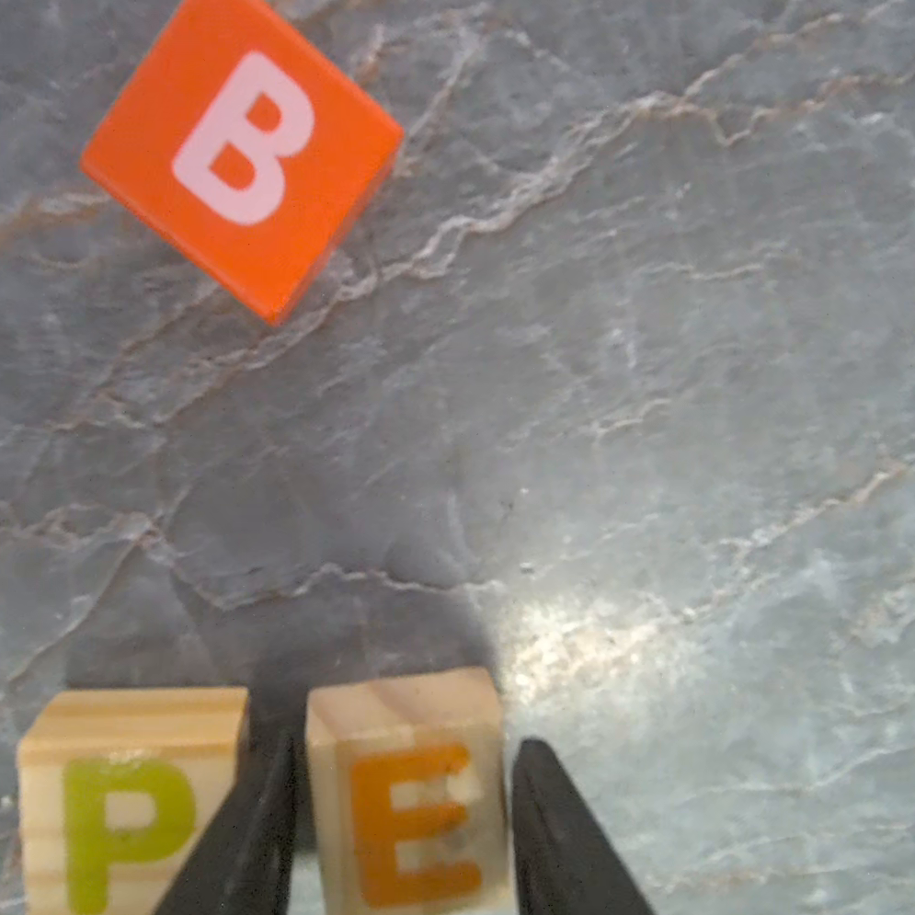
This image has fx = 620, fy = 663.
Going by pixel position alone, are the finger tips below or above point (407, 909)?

Above

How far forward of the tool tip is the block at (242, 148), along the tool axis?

21 millimeters

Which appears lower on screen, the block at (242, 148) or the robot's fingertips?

The robot's fingertips

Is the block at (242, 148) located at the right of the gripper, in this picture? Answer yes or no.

No

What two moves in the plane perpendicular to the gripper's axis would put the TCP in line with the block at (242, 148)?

Left: 17 millimeters, up: 83 millimeters

